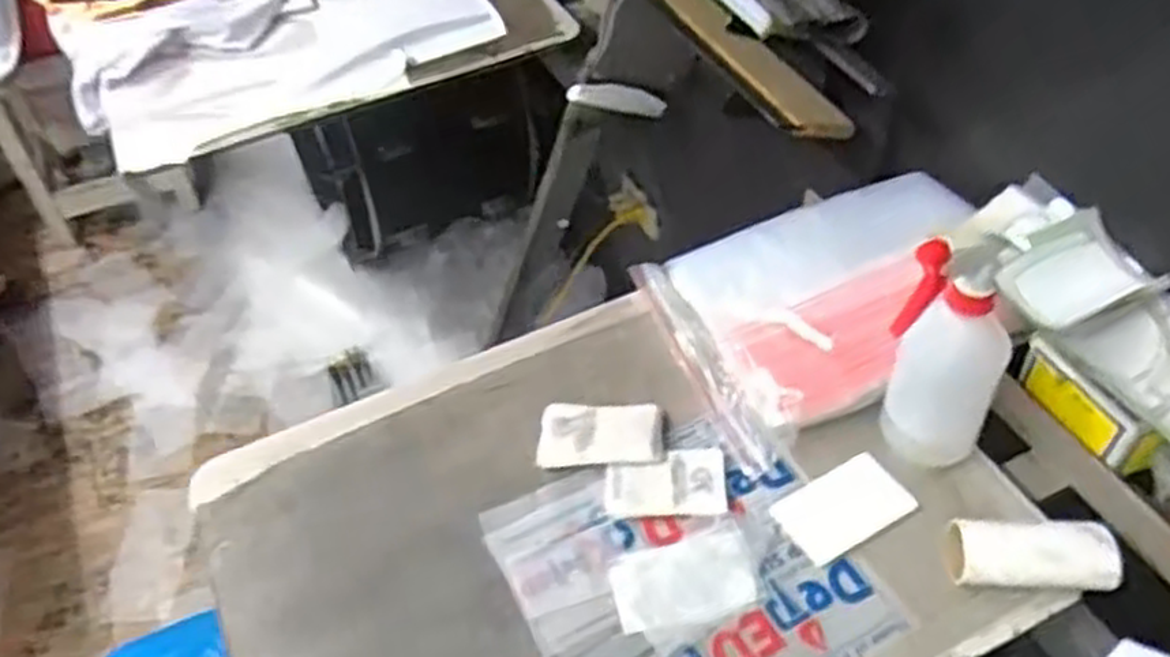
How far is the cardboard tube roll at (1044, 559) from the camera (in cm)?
66.9
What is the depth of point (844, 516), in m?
0.721
